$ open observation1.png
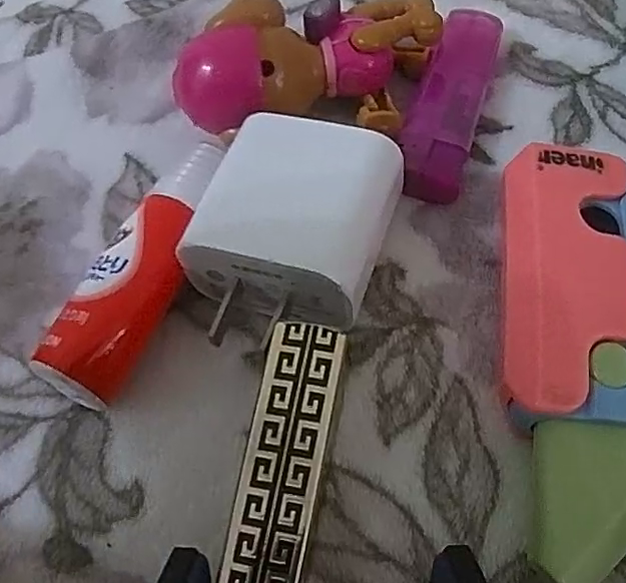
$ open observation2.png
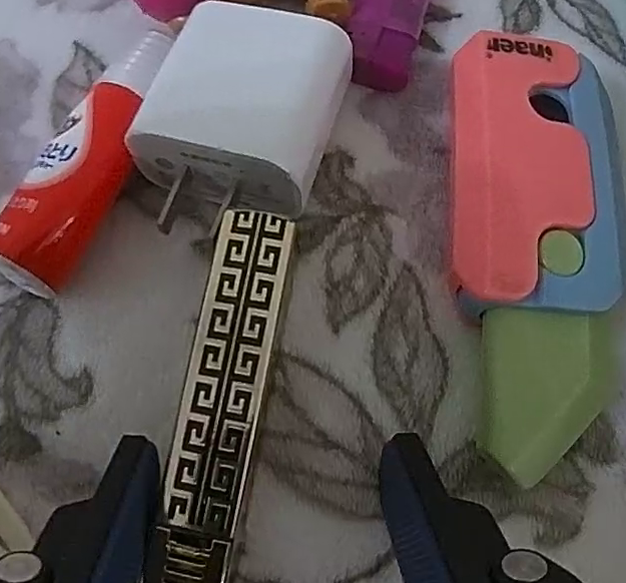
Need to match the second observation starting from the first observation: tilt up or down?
down

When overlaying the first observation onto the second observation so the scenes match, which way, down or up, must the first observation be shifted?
up

